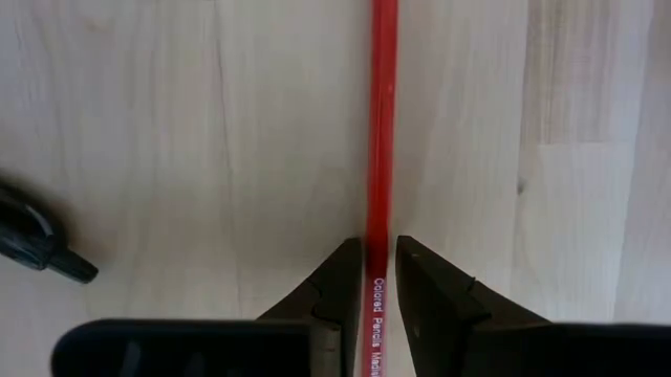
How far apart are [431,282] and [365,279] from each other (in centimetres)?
3.6

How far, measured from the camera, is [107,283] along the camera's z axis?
0.09 metres

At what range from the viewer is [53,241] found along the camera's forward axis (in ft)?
0.29

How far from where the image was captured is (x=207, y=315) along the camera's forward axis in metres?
0.10

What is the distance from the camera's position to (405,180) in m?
0.10

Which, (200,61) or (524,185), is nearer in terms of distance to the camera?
(200,61)

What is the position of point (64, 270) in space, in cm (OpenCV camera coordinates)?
(-7.3, 2.1, 9.0)

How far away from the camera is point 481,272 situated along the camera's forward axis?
115 mm

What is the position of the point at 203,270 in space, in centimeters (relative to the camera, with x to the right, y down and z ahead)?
(-3.9, 2.3, 9.8)

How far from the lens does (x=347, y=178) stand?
0.10m

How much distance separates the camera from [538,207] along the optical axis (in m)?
0.11

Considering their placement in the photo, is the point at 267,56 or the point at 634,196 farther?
the point at 634,196

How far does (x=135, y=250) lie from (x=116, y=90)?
1.70 inches

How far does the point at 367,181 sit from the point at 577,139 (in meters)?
0.07

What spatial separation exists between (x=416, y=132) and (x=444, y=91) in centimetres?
1.5

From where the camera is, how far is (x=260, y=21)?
0.09 meters

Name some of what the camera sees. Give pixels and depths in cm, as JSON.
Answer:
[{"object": "pen", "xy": [38, 241], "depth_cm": 8.7}]

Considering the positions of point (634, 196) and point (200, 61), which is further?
point (634, 196)
